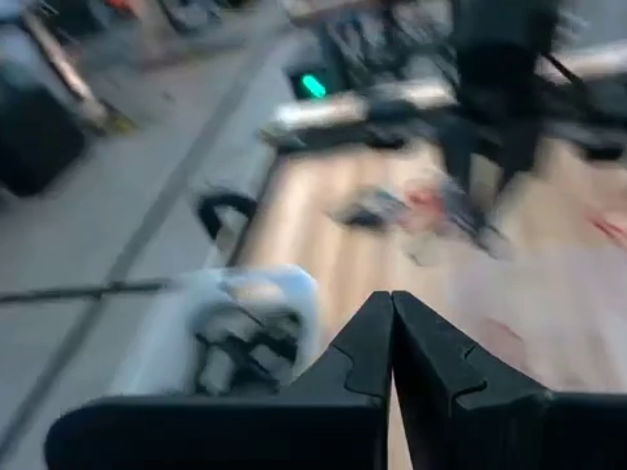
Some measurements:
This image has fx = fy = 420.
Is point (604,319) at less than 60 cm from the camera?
Yep
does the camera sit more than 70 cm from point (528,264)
Nope
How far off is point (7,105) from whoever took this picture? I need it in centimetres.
Approximately 294.9 cm
